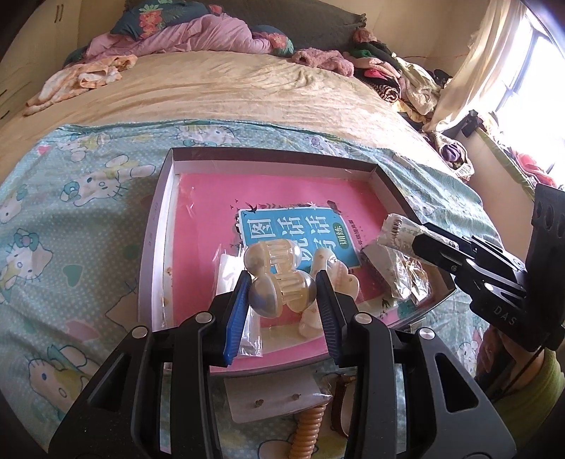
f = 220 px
**What's the camera depth reading for the bag at <403, 247>?**
15.1 cm

**Determine whether the shallow box at <155, 226> is positioned at a distance of less than 8.2 cm from the camera. (yes/no)**
no

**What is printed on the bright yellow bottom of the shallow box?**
The bottom is pink, not yellow.

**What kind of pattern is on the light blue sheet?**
Cartoon animals and hearts

**How far is the surface at <102, 188> from me, looking through this camera?**
18.9 cm

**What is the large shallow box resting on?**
It is resting on a patterned sheet spread over the bed.

**Say how far the surface at <102, 188> is from the surface at <309, 198>.**
25.9 cm

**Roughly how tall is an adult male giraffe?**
An adult male giraffe is roughly 5 to 5.5 metres tall.

